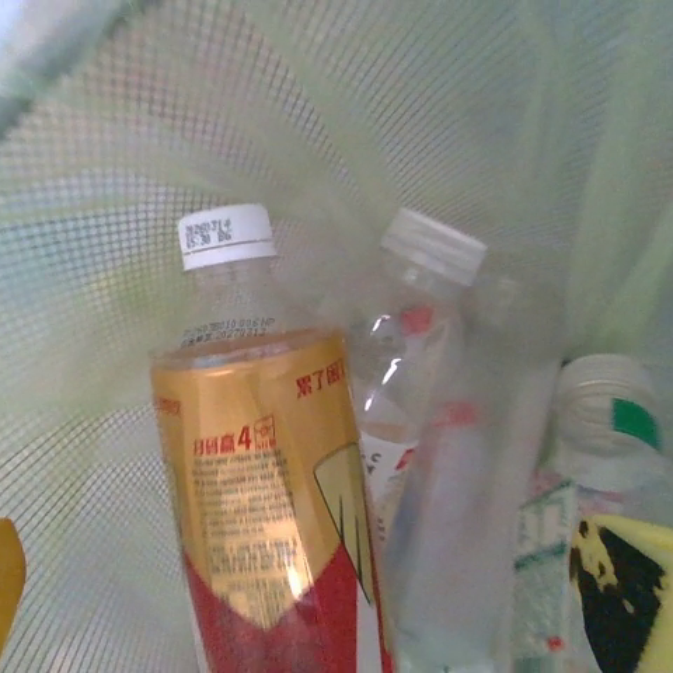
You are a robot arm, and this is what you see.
Would the hand remain short of the gold-label bottle at [255, 491] following a 0.9 in forward move along its axis?

Yes

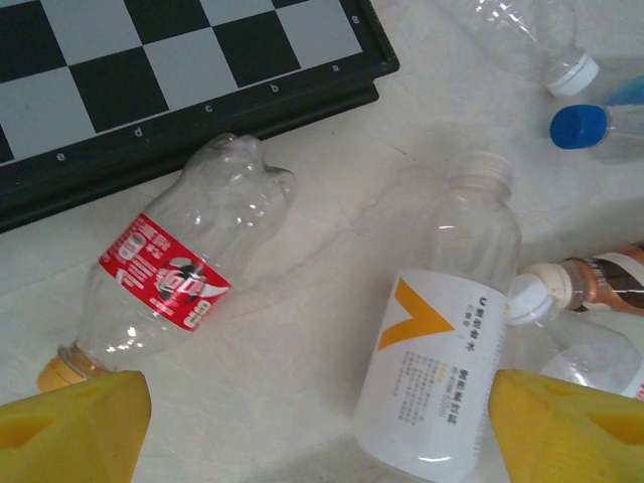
Would the hand remain short of the white-labelled bottle at [443, 343] following a 7 in forward move along its axis?

No

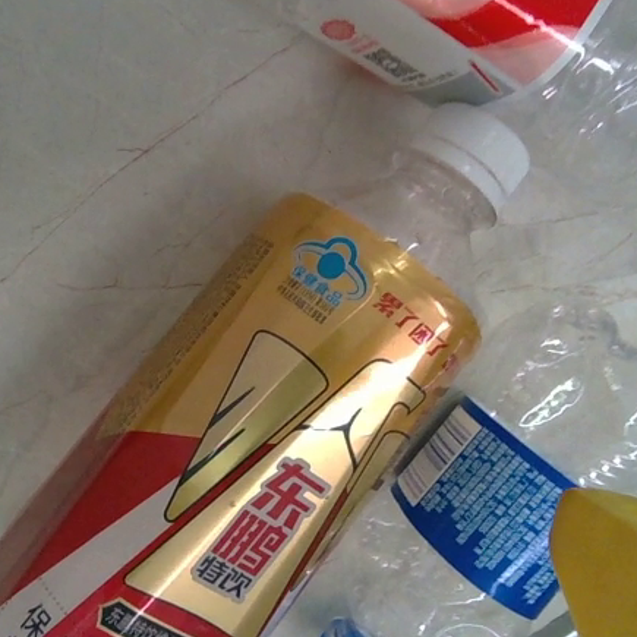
Would the hand remain short of the gold-labelled bottle at [286, 442] following a 2 in forward move along its axis?

No

